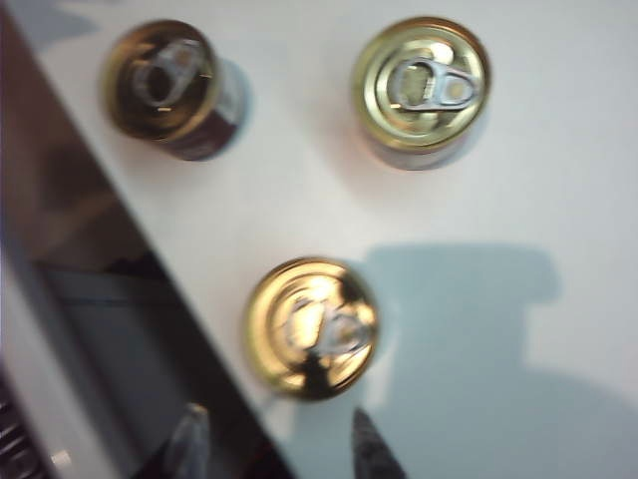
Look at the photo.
Query: To bring the lid @ (311, 331) to the top can @ (422, 72), should the robot move it toward the left or the right side of the image?
[a] left
[b] right
Result: b
Query: Determine whether the top can @ (422, 72) is down or up from the lid @ (311, 331) in the image.
[a] down
[b] up
Result: b
